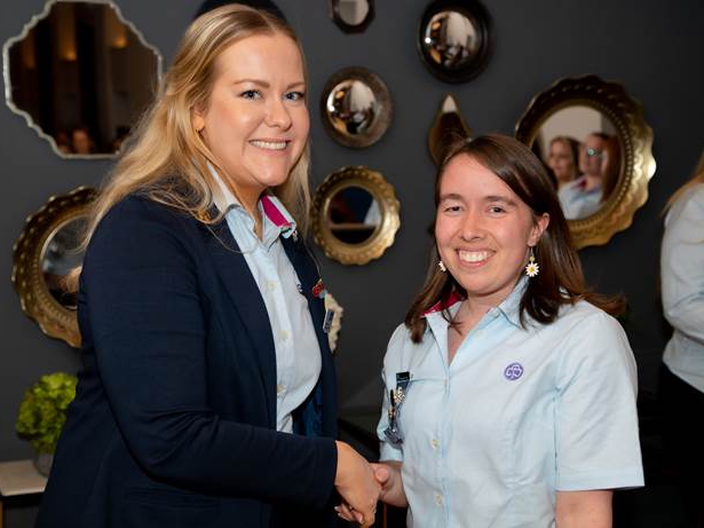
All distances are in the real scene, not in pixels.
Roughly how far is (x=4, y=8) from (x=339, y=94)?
4.18ft

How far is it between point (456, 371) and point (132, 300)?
26.4 inches

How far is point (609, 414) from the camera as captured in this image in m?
1.51

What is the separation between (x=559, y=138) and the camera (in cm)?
384

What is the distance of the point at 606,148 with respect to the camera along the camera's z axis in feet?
12.9

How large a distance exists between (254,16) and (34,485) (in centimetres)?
200

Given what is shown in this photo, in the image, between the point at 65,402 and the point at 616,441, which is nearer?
the point at 616,441

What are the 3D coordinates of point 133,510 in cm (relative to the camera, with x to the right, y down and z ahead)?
(-36, 40, 142)

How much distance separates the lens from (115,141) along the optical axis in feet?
10.7

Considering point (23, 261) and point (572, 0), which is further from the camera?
point (572, 0)

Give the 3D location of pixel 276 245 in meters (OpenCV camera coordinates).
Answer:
(-0.15, -0.04, 1.77)

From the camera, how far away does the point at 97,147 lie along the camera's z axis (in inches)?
127

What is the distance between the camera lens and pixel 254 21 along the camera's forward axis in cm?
155

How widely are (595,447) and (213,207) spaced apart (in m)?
0.80

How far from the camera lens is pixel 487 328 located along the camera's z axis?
1.70 m

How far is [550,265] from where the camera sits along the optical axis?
1733 millimetres

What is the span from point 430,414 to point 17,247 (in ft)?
6.50

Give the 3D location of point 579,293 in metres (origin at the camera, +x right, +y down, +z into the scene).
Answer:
(0.45, 0.06, 1.70)

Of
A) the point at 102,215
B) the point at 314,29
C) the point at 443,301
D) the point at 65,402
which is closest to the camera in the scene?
the point at 102,215

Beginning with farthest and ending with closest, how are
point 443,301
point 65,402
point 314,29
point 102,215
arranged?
1. point 314,29
2. point 65,402
3. point 443,301
4. point 102,215

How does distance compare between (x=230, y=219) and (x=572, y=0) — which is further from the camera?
(x=572, y=0)

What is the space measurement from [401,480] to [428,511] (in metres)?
0.14

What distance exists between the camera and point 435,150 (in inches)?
144
